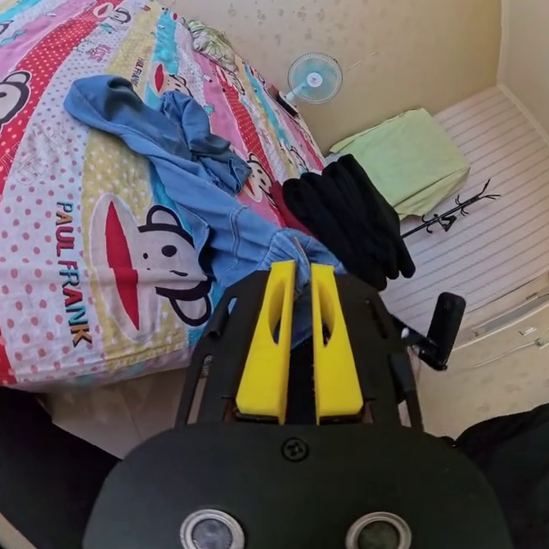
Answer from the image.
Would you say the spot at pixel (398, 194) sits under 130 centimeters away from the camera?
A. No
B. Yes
A
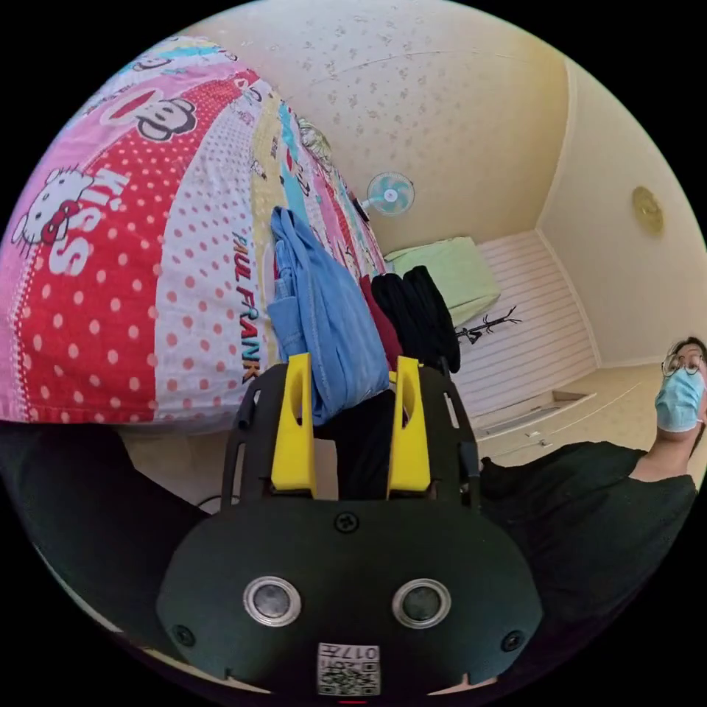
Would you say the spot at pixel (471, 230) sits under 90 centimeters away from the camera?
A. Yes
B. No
B
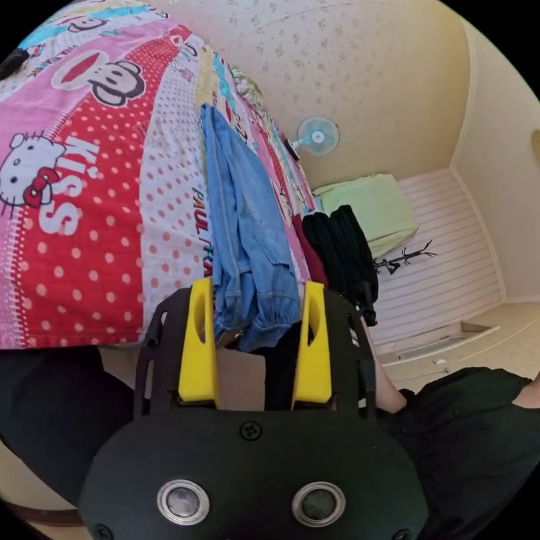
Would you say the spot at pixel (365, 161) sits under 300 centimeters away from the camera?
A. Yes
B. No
A
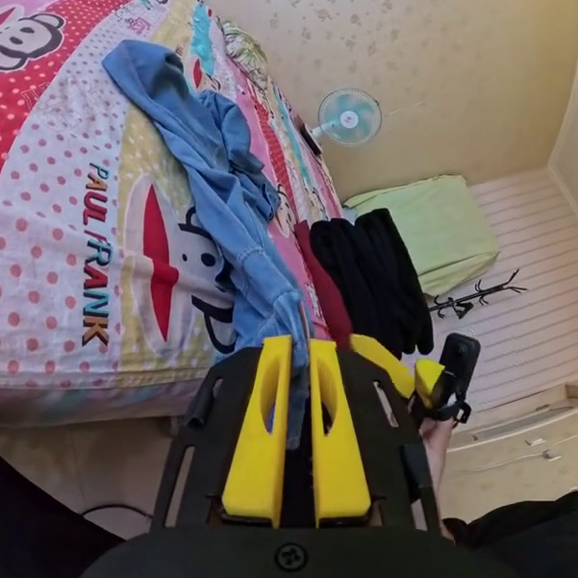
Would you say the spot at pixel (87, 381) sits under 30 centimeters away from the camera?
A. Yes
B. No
A
